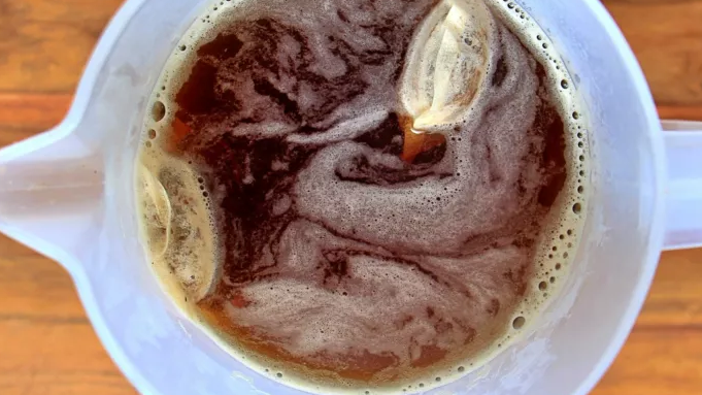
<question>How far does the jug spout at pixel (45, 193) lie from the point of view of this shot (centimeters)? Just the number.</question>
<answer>17.3</answer>
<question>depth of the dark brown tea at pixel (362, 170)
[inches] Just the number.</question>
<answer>8.5</answer>
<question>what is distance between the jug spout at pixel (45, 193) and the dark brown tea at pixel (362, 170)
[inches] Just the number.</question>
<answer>3.1</answer>
